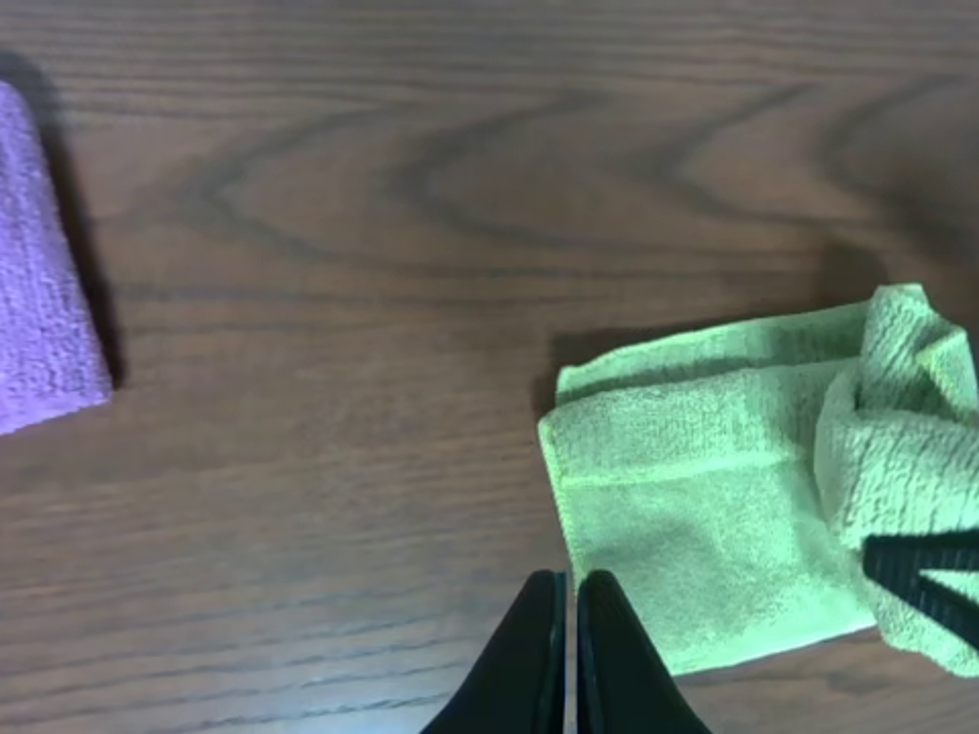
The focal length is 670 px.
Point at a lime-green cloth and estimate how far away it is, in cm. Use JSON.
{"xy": [763, 439], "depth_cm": 28.3}
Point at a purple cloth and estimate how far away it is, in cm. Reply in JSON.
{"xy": [7, 363], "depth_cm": 23.0}
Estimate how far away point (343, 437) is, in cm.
27.0
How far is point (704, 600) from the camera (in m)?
0.27
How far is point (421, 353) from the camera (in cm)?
28.1
